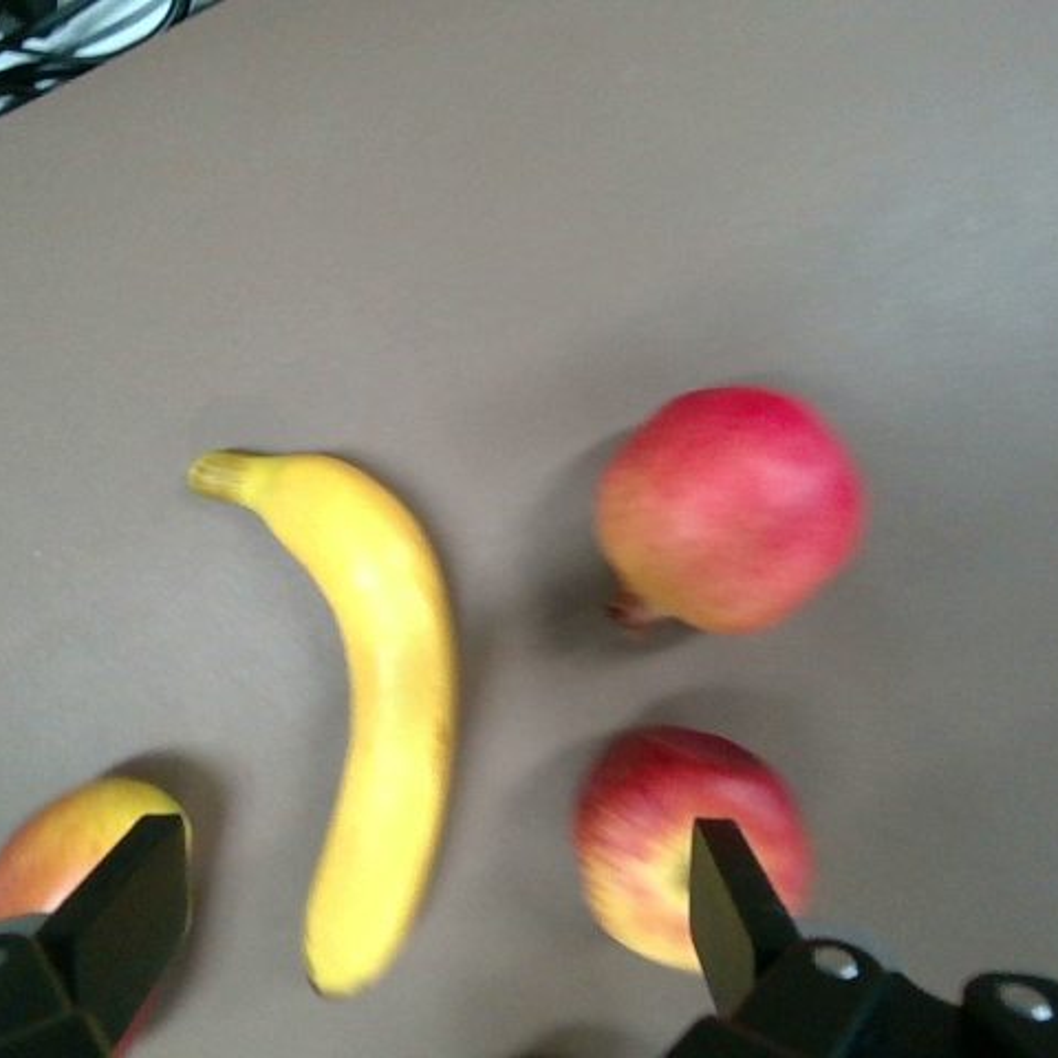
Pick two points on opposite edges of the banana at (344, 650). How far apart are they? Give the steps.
Physical size: about 16.3 cm
Endpoints: (297, 454), (411, 925)
Apparent size = sqrt((411 - 297)^2 + (925 - 454)^2) = 485 px
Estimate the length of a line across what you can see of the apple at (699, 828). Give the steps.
Physical size: about 6.8 cm
Endpoints: (585, 893), (783, 781)
Apparent size = sqrt((783 - 585)^2 + (893 - 781)^2) = 227 px
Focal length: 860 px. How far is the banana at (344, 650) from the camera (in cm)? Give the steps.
Depth = focal length * physical size / apparent size = 860 * 16.3 / 485 = 28.9 cm
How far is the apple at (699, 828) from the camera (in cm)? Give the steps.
Depth = focal length * physical size / apparent size = 860 * 6.8 / 227 = 25.8 cm
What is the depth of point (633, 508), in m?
0.250
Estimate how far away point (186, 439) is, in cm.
31.1
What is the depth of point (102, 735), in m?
0.314
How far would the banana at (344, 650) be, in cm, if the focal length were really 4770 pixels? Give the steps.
Depth = focal length * physical size / apparent size = 4770 * 16.3 / 485 = 160.3 cm
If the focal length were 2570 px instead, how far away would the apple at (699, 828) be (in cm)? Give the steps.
Depth = focal length * physical size / apparent size = 2570 * 6.8 / 227 = 77.0 cm
